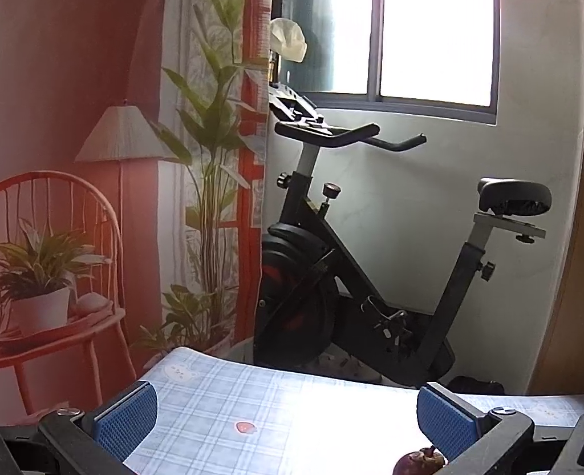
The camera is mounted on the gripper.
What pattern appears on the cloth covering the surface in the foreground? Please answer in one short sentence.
The cloth has a grid pattern of thin blue lines.
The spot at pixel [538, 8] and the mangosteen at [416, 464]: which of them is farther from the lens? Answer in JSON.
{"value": "spot at pixel [538, 8]"}
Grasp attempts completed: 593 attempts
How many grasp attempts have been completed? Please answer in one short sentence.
A total of 593 grasp attempts have been completed.
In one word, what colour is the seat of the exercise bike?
Black
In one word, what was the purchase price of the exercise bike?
Unknown
